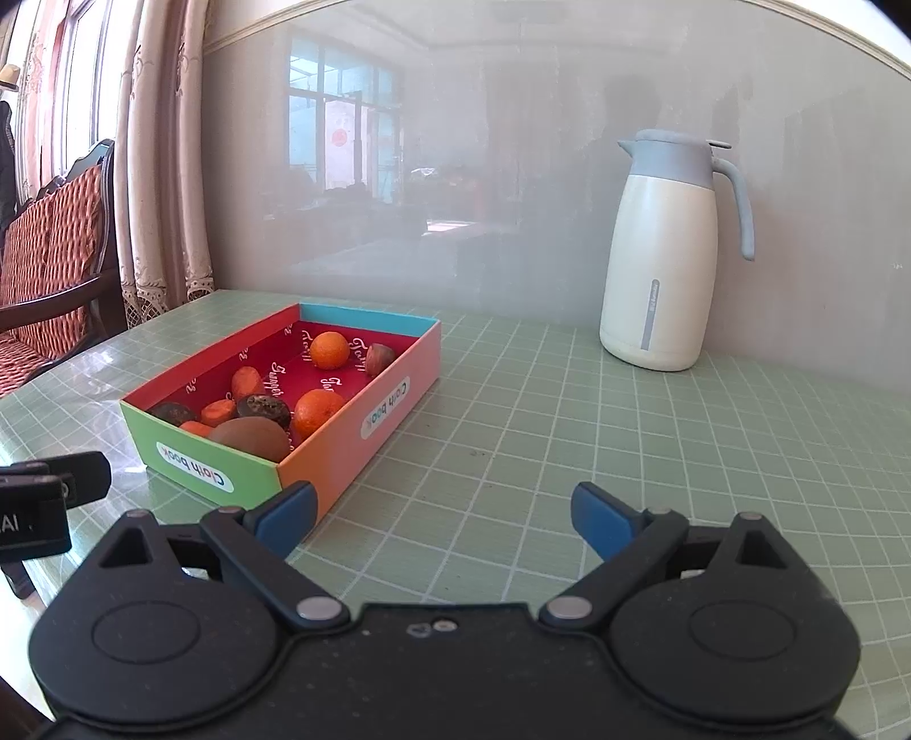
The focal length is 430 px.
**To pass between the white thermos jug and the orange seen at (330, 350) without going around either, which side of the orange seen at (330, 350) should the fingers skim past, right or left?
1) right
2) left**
1

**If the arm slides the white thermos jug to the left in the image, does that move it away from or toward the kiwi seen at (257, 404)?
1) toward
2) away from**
1

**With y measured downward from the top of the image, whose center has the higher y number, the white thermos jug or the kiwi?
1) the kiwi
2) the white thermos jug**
1

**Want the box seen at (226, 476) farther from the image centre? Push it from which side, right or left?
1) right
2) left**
1

